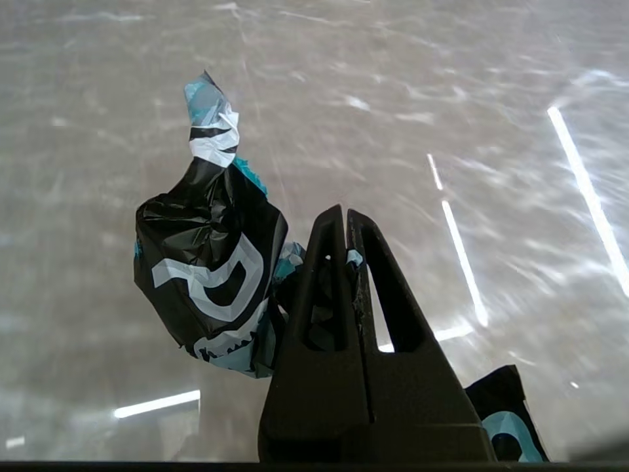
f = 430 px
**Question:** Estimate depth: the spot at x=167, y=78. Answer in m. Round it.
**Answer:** 0.27 meters

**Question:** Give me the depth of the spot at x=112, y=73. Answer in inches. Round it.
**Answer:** 10 inches

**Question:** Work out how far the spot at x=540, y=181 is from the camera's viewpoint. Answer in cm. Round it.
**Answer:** 29 centimeters

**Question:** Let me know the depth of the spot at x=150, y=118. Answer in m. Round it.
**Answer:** 0.26 meters

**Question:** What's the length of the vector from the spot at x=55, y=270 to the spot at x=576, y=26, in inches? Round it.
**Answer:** 16 inches

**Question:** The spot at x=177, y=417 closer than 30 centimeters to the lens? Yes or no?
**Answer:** yes

